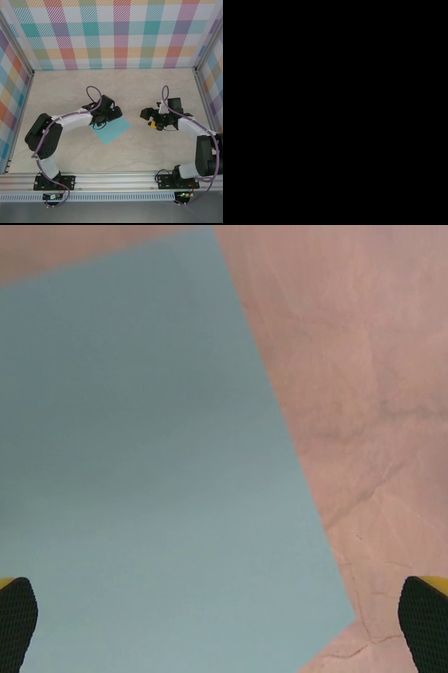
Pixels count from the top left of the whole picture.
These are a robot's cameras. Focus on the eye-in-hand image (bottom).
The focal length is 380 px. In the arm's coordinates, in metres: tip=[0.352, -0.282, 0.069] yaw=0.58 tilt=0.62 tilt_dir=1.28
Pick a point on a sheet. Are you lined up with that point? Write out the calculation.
Sheet: pixel (105, 473)
Spot straight below the gripper: (148, 544)
Error right in the picture ≈ -0.015 m
Error up in the picture ≈ 0.027 m
Picture right, in the arm's axes = (cos(yaw), sin(yaw)) = (cos(0.58), sin(0.58)) = (0.836, 0.548)
Picture up, in the arm's axes = (-sin(yaw), cos(yaw)) = (-0.548, 0.836)
Move = error right × picture right + error up × picture up = -0.015 × (0.836, 0.548) + 0.027 × (-0.548, 0.836) = (-0.027, 0.014) m
Target = tip + move = (0.352, -0.282) + (-0.027, 0.014) = (0.325, -0.268) m
Length of the move = √((-0.027)² + 0.014²) = 0.030 m
Lined up (within 0.02 m)? 0.030 ≥ 0.02, so no
